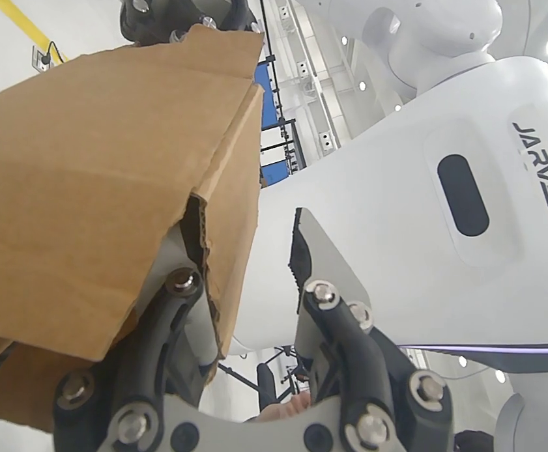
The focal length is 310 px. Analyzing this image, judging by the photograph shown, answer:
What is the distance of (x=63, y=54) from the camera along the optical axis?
1.463 metres

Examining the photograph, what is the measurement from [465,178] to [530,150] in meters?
0.046

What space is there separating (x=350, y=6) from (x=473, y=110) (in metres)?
0.244

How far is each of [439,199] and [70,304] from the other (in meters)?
0.278

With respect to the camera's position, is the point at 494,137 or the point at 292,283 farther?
the point at 292,283

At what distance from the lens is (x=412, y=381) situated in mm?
72

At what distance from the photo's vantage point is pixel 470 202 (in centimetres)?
25.1

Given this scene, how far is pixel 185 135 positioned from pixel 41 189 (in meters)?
0.038

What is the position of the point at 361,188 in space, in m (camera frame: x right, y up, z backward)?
(0.087, 0.037, -0.315)

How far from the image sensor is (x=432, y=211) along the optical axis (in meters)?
0.269

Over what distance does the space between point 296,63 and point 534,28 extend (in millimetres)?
3204

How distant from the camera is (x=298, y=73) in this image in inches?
204.52

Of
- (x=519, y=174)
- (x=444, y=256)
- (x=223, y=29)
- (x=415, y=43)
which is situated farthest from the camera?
(x=415, y=43)

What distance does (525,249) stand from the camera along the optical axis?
22.4cm

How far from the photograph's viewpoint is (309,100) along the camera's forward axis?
5.189 meters

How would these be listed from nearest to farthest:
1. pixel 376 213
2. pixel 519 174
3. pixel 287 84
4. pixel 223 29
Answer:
1. pixel 223 29
2. pixel 519 174
3. pixel 376 213
4. pixel 287 84

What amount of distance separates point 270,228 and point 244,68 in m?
0.240

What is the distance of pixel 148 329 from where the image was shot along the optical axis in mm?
74

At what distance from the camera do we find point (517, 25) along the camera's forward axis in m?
3.697

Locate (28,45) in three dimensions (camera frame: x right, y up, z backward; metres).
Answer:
(-1.041, 0.767, -1.194)

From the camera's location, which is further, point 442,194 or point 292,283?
point 292,283

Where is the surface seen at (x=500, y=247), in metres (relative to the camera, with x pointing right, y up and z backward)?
(0.167, -0.016, -0.235)
